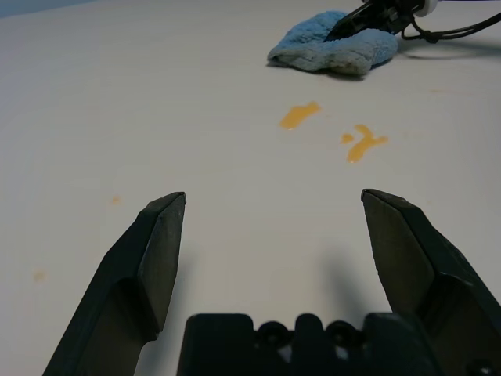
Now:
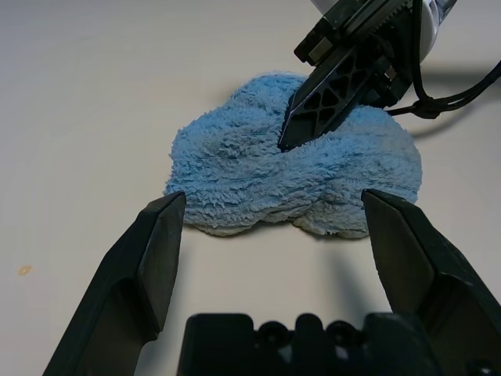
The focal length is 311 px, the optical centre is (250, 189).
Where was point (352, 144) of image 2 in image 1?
moved
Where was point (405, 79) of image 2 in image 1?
moved
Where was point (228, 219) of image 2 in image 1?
moved
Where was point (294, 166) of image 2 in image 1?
moved
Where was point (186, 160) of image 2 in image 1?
moved
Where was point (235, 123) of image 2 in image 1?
moved
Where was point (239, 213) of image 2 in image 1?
moved
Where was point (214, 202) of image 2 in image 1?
moved
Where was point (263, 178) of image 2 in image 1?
moved
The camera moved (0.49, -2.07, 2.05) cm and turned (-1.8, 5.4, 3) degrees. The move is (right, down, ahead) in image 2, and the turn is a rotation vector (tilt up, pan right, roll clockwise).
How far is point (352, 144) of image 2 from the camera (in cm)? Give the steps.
Match in image 1: it moved, so can't triangulate
Depth by eye ≈ 15.9 cm
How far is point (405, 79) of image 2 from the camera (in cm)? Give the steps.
Match in image 1: it moved, so can't triangulate
Depth by eye ≈ 19.6 cm
